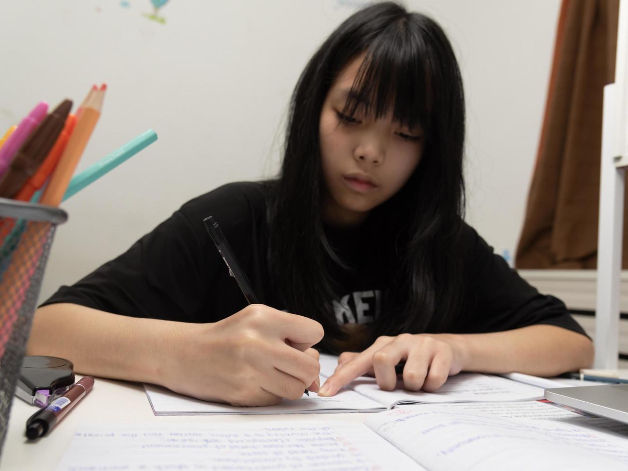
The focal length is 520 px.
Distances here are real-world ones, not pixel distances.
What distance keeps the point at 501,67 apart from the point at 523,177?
0.40m

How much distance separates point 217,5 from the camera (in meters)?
1.42

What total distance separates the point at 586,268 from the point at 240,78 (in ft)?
4.01

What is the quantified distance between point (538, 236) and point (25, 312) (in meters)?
1.75

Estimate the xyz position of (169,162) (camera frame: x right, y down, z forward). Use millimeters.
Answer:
(-384, -195, 1380)

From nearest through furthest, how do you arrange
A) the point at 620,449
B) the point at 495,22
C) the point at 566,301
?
the point at 620,449
the point at 566,301
the point at 495,22

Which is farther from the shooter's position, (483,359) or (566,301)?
(566,301)

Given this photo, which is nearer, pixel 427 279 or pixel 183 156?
pixel 427 279

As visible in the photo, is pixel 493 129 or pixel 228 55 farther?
pixel 493 129

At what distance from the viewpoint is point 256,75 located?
148cm

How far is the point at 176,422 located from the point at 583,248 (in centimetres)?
157

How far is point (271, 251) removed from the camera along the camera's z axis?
0.86 m

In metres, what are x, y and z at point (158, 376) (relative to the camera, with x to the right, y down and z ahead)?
(-0.14, 0.13, 0.48)

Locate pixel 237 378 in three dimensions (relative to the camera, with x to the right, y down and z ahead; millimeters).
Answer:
(-65, 121, 440)

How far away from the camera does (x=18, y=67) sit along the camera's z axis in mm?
1239

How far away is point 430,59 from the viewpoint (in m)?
0.81

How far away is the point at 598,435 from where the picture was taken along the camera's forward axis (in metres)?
0.42

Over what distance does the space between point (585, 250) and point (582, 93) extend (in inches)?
19.3

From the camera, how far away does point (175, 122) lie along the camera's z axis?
4.52ft

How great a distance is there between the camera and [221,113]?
144 cm

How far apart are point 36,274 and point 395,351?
0.39m

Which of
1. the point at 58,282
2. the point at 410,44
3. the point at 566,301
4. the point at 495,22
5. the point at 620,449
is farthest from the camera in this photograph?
the point at 495,22

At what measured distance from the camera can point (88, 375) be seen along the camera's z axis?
1.80 feet
